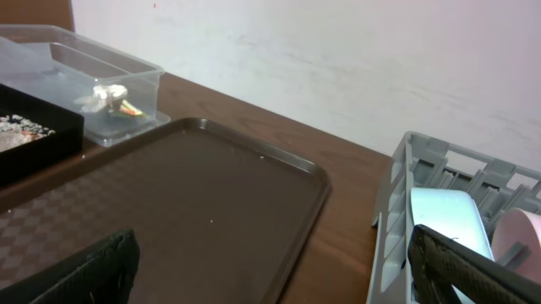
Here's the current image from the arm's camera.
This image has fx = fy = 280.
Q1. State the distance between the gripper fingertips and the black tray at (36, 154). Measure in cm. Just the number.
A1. 37.3

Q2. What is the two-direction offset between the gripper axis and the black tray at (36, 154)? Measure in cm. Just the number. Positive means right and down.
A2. (-28.6, 7.2)

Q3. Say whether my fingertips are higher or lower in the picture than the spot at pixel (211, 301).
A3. higher

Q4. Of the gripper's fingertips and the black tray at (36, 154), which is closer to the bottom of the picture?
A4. the gripper's fingertips

